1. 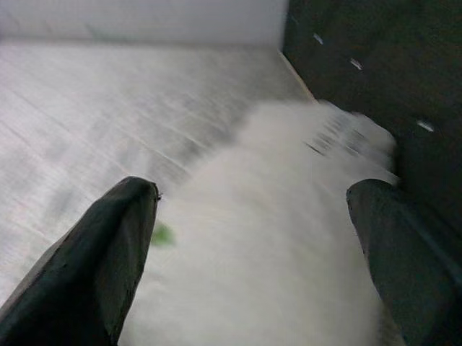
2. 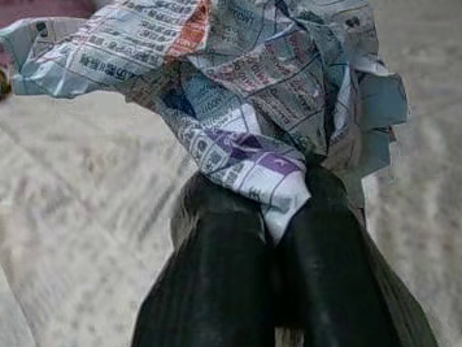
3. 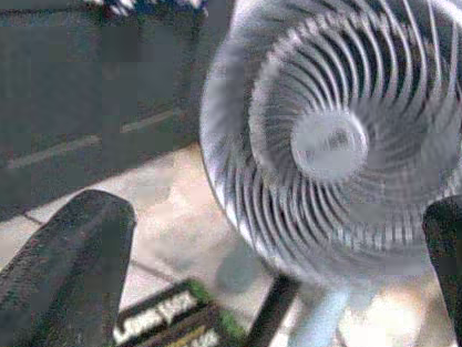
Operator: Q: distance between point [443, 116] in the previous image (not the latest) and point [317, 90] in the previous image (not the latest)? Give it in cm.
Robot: 55.4 centimeters
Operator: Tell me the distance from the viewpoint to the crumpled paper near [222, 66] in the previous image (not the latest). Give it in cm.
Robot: 9.5 centimeters
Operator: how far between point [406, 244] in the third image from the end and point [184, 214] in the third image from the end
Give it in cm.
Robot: 31.0 centimeters
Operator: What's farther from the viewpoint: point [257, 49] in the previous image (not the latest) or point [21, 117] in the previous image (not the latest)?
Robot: point [21, 117] in the previous image (not the latest)
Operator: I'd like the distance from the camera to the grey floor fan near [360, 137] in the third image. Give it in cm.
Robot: 34.1 centimeters
